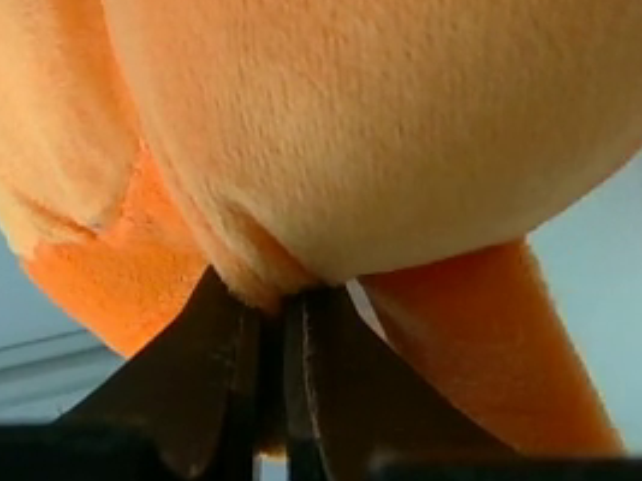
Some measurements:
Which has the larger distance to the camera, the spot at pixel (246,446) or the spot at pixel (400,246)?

spot at pixel (400,246)

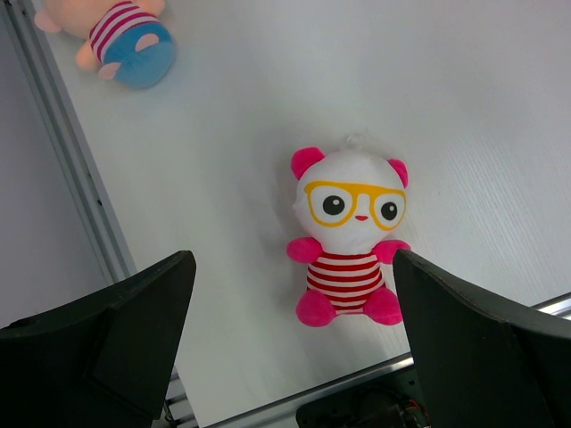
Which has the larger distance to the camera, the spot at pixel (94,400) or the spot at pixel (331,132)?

spot at pixel (331,132)

